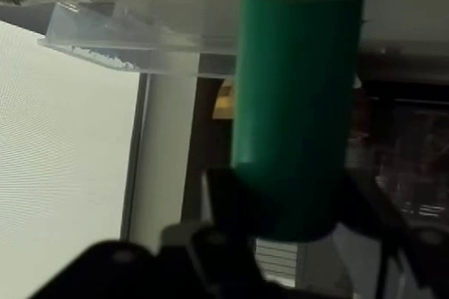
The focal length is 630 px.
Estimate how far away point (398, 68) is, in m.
1.25
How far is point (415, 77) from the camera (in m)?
1.28
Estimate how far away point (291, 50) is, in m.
0.14
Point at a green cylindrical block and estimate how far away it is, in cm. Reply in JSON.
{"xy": [298, 98], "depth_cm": 14.5}
